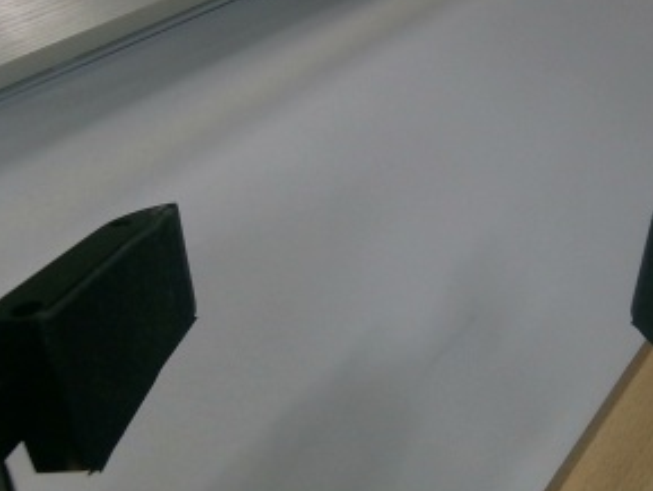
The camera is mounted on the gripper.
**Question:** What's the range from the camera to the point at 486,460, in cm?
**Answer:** 13

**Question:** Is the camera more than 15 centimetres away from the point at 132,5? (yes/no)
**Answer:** yes

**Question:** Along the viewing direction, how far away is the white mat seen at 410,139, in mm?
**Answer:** 205

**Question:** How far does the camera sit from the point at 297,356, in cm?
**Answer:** 15

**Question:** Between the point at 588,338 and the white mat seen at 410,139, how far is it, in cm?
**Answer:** 10

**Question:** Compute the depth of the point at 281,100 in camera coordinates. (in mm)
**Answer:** 221

